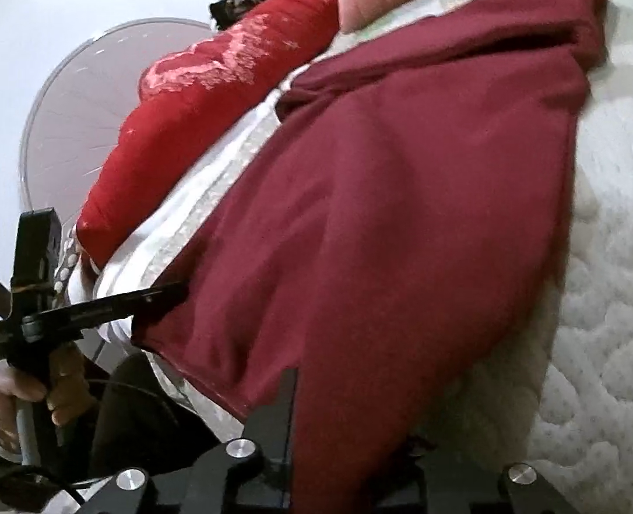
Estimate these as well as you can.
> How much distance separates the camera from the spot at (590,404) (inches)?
roughly 3.3 in
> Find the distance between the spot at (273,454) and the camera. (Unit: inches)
roughly 3.0 in
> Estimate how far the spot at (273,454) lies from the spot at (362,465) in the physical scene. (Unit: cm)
roughly 2.1 cm
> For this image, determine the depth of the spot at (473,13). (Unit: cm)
roughly 27.8 cm
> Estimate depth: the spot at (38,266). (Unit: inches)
roughly 8.2 in
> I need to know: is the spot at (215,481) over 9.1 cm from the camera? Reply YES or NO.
NO
